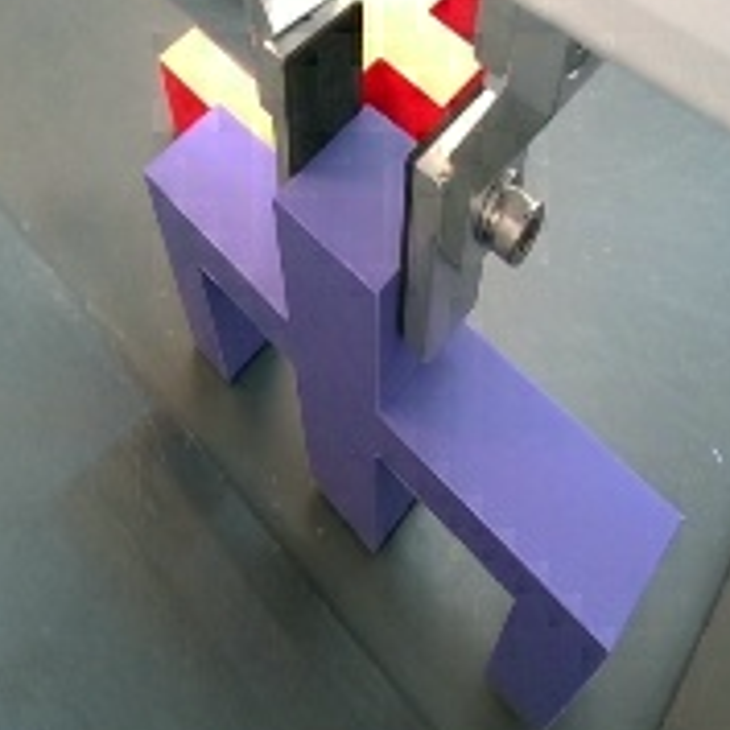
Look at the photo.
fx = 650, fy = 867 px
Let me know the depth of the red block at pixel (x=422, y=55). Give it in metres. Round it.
0.27 m.
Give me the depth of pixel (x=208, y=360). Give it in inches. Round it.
10 in.
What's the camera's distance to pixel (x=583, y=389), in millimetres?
242 mm.
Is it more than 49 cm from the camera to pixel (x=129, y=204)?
No.
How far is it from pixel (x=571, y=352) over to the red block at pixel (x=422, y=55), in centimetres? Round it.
11 cm.
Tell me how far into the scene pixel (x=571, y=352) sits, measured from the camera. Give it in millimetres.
248 mm.
